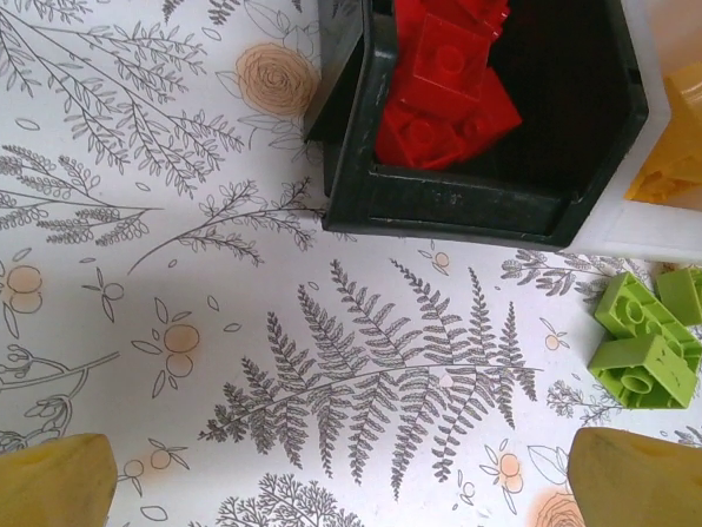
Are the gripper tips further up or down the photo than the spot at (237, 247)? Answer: Down.
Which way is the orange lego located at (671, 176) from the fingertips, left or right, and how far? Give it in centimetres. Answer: Right: 18 cm.
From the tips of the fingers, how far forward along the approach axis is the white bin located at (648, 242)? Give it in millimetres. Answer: Approximately 143 mm.
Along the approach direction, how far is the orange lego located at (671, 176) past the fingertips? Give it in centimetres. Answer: Approximately 18 cm.
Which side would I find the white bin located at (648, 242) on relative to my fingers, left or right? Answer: Right.
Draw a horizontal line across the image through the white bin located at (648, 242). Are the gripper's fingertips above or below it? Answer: Below.
